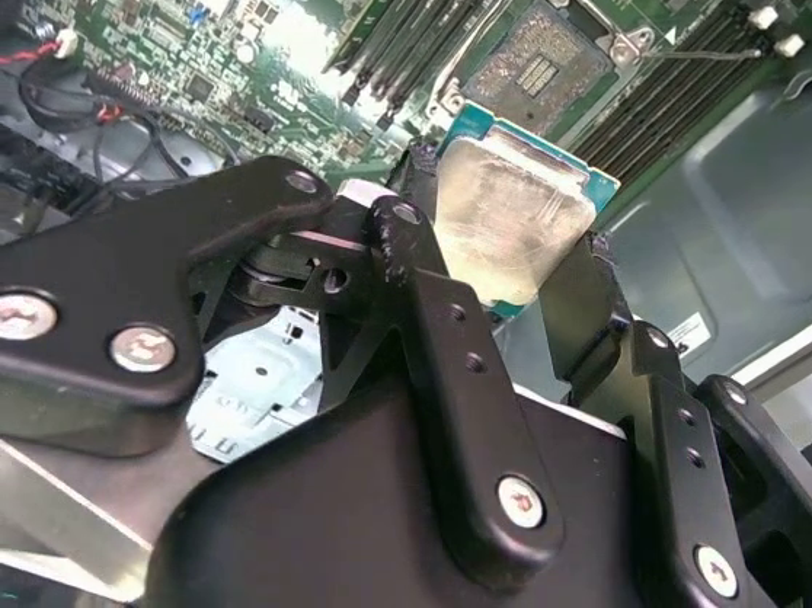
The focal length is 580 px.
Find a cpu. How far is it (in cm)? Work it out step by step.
Pixel: (511, 223)
Opposite edges: (436, 167), (566, 254)
Size in the image = √((566 − 436)² + (254 − 167)²) = 156 px
Actual size ≈ 4.2 cm
Depth = focal length × actual size / size in the image = 580 × 4.2 / 156 = 15.6 cm
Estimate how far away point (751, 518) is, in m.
0.097
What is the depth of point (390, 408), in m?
0.073
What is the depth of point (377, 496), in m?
0.062
